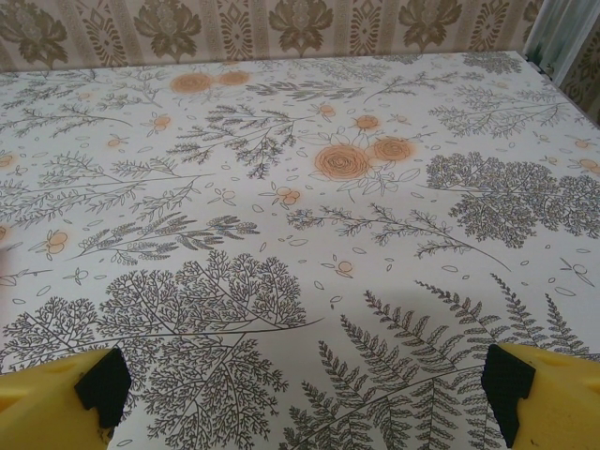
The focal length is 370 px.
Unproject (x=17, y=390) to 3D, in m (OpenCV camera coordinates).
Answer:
(-0.055, 0.032, 0.070)

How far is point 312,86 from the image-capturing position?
0.343 m

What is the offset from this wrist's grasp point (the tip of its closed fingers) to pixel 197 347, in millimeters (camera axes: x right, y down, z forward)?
(-52, 24, 84)

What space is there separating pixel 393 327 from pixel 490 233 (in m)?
0.093

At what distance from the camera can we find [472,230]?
0.225m

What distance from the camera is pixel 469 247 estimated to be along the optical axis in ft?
0.708

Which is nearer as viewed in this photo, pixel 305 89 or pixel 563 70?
pixel 305 89

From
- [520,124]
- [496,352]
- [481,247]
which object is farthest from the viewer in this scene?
[520,124]

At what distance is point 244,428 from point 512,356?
11.6 centimetres

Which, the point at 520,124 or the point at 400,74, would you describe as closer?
the point at 520,124

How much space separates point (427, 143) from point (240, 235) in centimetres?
16.3

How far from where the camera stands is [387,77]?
355 mm

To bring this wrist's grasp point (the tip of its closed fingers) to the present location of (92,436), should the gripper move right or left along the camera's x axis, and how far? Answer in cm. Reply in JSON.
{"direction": "left", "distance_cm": 4.7}

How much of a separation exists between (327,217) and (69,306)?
153 millimetres

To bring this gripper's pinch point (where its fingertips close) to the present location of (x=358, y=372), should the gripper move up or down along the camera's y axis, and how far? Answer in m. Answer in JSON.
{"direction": "down", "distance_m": 0.033}

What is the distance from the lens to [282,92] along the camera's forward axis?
33.7 cm

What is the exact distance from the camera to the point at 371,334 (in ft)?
0.594

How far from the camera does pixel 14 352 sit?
17.6 cm

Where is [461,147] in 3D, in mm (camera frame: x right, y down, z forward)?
(122, -59, 280)

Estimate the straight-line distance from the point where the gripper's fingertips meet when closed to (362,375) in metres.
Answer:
0.086

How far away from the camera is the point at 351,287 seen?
0.199 meters

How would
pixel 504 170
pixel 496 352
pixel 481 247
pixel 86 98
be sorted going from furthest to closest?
pixel 86 98 > pixel 504 170 > pixel 481 247 > pixel 496 352

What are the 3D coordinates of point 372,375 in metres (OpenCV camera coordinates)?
(0.032, 0.069, 0.168)

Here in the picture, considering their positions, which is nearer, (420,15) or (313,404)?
(313,404)

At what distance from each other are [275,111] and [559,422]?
29.0cm

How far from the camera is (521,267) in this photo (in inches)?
8.13

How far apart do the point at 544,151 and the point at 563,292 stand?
131 mm
